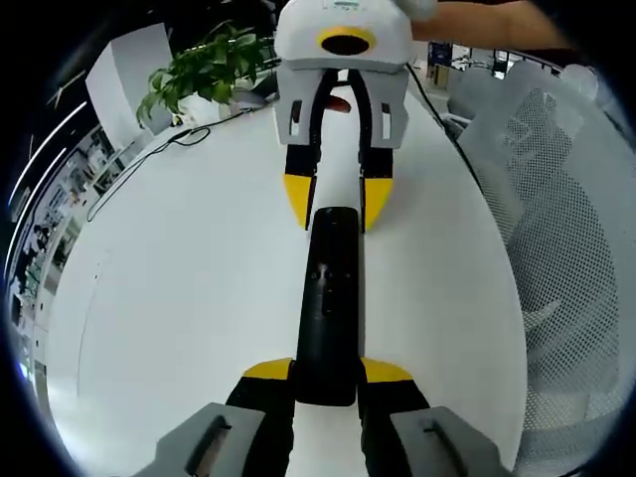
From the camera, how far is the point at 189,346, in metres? around 0.140 metres
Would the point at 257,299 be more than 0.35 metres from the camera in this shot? nope
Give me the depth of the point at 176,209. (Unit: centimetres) around 24.6 centimetres
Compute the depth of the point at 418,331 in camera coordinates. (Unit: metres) around 0.133 metres
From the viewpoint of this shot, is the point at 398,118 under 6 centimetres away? nope
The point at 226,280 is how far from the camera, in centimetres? around 17.2 centimetres
